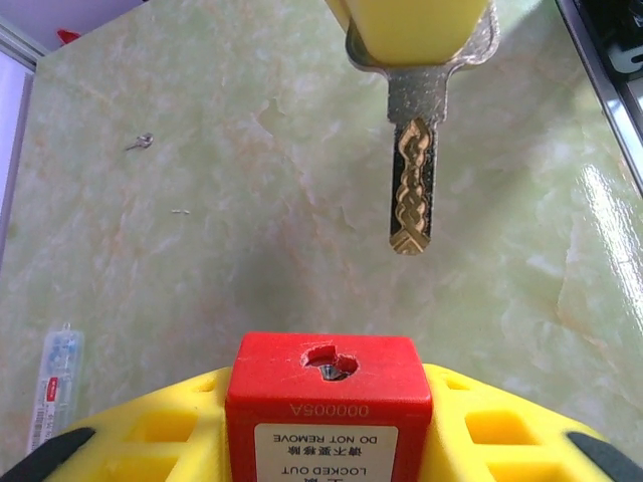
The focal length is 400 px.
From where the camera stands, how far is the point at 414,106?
0.07 metres

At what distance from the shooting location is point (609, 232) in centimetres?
27.5

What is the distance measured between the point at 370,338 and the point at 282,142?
34.8 centimetres

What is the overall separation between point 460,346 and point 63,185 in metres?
0.53

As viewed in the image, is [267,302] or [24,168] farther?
[24,168]

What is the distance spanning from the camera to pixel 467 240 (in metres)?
0.31

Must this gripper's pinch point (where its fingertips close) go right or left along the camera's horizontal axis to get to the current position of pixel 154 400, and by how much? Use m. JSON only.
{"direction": "left", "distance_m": 0.033}

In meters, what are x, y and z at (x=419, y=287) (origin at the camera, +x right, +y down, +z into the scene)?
(0.078, 0.037, 0.314)

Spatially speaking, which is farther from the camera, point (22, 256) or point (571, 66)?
point (22, 256)

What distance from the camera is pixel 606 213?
279 mm

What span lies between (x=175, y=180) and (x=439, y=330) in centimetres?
32.9

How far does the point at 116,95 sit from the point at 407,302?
489mm

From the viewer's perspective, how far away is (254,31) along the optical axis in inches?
18.61

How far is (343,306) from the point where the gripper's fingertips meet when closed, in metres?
0.24

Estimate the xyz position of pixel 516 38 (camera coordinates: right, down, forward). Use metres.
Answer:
(0.171, -0.177, 0.343)

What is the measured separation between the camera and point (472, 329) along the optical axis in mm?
291

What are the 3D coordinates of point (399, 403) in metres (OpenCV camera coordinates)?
(0.014, 0.029, 0.071)

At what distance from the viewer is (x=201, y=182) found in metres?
0.43

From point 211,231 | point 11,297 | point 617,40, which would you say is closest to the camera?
point 617,40

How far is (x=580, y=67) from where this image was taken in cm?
31.5

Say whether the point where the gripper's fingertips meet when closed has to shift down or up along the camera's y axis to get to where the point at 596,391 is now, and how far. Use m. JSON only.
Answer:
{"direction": "down", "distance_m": 0.067}

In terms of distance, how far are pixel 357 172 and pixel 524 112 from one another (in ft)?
0.48

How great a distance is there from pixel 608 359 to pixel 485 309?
7.9 cm

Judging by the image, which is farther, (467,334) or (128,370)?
(128,370)

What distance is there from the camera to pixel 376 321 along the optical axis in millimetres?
319

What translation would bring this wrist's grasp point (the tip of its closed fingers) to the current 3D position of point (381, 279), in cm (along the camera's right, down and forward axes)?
(4.8, 0.3, 23.2)

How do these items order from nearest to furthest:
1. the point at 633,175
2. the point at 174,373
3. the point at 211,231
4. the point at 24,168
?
the point at 633,175 < the point at 174,373 < the point at 211,231 < the point at 24,168
